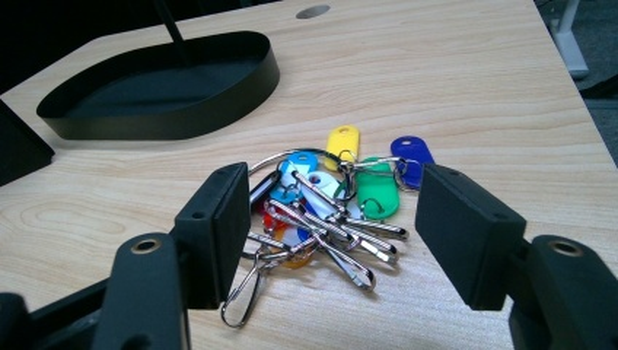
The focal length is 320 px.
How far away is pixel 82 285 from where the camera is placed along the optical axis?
0.612ft

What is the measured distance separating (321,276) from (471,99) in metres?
0.16

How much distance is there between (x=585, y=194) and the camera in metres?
0.15

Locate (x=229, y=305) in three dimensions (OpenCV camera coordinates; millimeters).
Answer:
(-38, 64, 153)

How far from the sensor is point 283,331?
13.9cm

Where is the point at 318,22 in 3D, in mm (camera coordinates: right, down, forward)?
(13, -194, 404)

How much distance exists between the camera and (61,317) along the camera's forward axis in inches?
2.38

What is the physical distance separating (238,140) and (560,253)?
0.734 ft

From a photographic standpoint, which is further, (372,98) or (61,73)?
(61,73)

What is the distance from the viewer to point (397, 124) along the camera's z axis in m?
0.22

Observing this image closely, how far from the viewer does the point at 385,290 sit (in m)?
0.14

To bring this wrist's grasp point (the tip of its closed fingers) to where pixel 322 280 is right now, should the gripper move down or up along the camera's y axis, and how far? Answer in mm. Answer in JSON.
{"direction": "down", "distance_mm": 44}

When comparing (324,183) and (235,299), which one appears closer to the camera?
(235,299)

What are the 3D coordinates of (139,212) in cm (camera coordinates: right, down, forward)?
(-11.9, 2.6, 22.2)

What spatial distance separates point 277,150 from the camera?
0.23 metres

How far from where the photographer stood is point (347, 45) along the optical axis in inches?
13.11

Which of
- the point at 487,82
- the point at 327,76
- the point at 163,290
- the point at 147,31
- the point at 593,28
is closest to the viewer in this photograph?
the point at 163,290

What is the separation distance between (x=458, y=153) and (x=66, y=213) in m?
0.28

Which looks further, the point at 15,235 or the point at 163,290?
the point at 15,235

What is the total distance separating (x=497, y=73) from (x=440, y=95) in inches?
1.83

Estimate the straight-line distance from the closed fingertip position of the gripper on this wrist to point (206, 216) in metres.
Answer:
0.05

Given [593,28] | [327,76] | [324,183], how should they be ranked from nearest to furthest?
[324,183] → [327,76] → [593,28]

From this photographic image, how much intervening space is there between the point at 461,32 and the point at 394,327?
0.902 feet

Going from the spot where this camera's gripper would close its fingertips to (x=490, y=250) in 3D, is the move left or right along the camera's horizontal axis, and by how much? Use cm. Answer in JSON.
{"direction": "right", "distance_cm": 3.2}

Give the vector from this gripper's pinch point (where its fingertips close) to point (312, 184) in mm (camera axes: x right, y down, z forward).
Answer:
(-7, -1, 57)

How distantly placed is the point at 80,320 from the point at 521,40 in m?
0.33

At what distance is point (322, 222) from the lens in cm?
15.6
